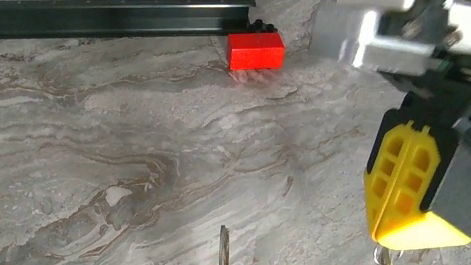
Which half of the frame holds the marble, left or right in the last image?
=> left
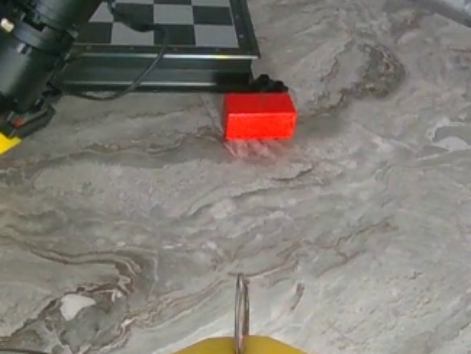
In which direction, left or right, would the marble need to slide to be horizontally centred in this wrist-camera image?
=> left
